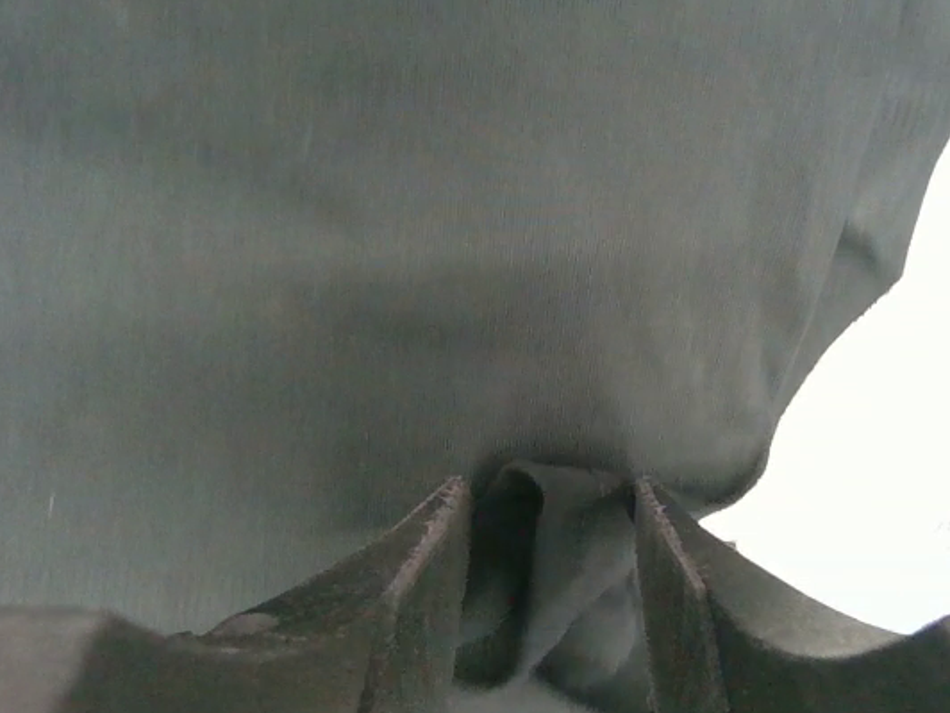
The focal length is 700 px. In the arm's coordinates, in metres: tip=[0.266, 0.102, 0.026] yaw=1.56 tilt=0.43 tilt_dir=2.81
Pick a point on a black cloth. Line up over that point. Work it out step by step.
Black cloth: pixel (431, 199)
Going straight down, the gripper lands at: (550, 492)
Gap right in the image ≈ -0.021 m
Gap up in the image ≈ 0.059 m
Image right, in the arm's axes = (cos(yaw), sin(yaw)) = (cos(1.56), sin(1.56)) = (0.011, 1.000)
Image up, in the arm's axes = (-sin(yaw), cos(yaw)) = (-1.000, 0.011)
Move = gap right × image right + gap up × image up = -0.021 × (0.011, 1.000) + 0.059 × (-1.000, 0.011) = (-0.059, -0.020) m
Target = tip + move = (0.266, 0.102) + (-0.059, -0.020) = (0.207, 0.082) m
Distance to move = √((-0.059)² + (-0.020)²) = 0.062 m
Lined up before the move (within 0.02 m)? 0.062 ≥ 0.02, so no
